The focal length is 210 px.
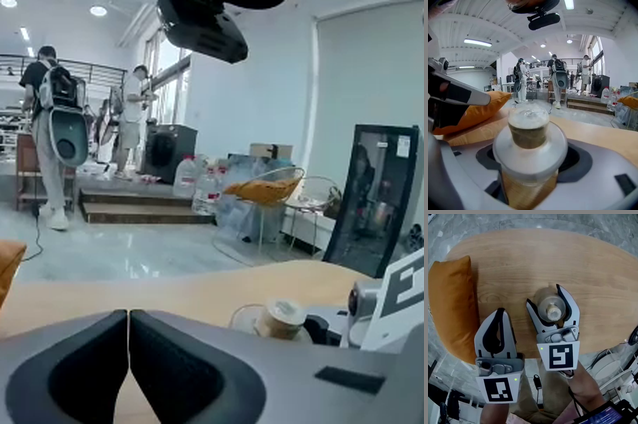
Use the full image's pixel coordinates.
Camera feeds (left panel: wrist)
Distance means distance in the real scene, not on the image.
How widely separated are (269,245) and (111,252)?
4.854ft

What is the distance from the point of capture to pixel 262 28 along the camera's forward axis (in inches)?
91.32

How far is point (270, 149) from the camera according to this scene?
7.739 feet

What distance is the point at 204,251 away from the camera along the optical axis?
1.616m

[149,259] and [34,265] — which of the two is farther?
[149,259]

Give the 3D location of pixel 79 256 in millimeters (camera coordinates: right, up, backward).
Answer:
(-733, -271, -1020)

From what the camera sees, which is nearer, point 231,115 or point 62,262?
point 62,262

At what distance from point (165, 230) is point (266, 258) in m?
0.864

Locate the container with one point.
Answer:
(281, 317)

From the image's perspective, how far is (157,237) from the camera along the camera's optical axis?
5.369 feet

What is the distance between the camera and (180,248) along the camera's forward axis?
155.6 centimetres

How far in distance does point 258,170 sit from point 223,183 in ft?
1.489

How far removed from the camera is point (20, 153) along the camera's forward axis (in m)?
1.221

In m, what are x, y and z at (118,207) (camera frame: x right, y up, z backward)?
(-0.854, 0.038, -1.829)

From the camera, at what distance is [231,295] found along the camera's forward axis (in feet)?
0.979

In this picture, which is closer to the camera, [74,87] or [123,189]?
[74,87]

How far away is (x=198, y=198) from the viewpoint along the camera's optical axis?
2350 mm

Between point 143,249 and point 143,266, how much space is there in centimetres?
22.3
